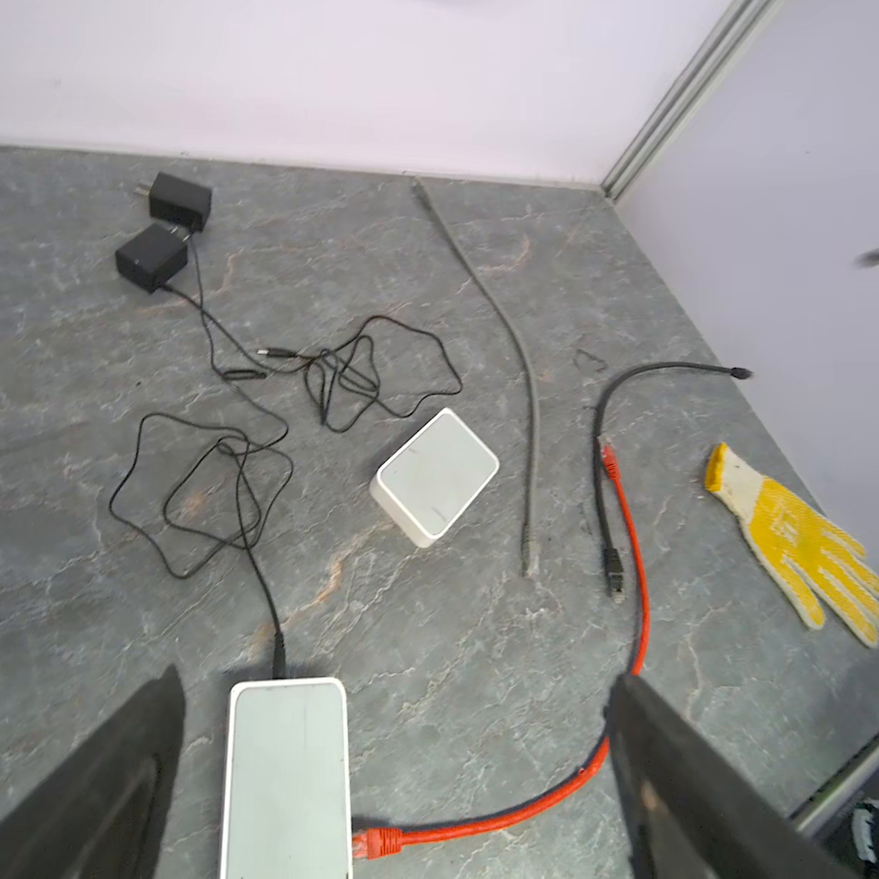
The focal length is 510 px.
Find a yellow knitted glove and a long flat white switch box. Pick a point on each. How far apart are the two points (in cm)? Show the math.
Yellow knitted glove: pixel (785, 531), depth ≈ 54.8 cm
Long flat white switch box: pixel (286, 774), depth ≈ 28.9 cm
Difference across the image ≈ 49.4 cm
Depth difference = 54.8 − 28.9 = 25.9 cm
Straight-line distance = √(difference across the image² + depth difference²) = √(49.4² + 25.9²) = 55.8 cm
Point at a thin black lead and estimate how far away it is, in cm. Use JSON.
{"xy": [254, 571], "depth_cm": 35.8}
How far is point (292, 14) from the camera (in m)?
0.493
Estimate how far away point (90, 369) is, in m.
0.390
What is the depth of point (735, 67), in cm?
69.1
